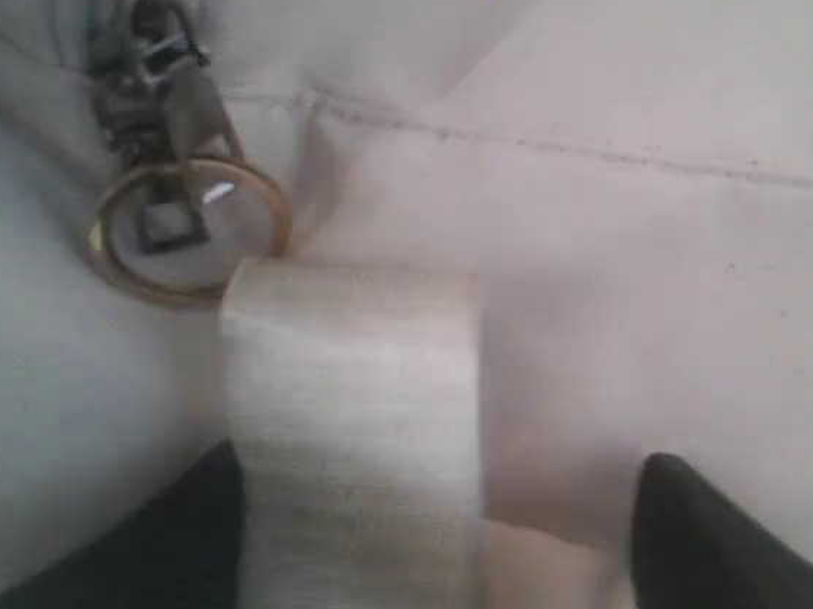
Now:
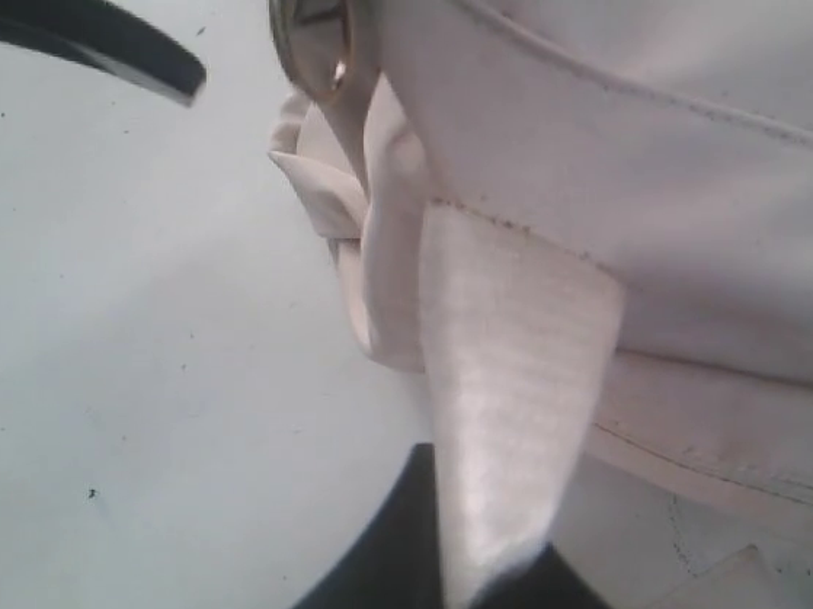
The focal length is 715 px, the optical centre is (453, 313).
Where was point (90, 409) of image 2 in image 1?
out of view
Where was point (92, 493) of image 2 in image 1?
out of view
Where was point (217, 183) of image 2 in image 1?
out of view
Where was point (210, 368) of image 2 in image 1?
out of view
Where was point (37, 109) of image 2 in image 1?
out of view
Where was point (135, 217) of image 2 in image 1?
out of view
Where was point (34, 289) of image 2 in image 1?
out of view
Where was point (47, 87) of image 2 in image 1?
out of view
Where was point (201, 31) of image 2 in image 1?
out of view
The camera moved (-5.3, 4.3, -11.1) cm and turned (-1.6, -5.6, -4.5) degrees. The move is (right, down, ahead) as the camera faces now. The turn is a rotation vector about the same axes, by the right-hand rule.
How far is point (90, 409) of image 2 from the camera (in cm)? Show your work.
Match in image 1: out of view, so can't triangulate
Estimated depth ≈ 29.0 cm
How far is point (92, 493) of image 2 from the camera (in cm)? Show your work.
Match in image 1: out of view, so can't triangulate
Estimated depth ≈ 28.3 cm
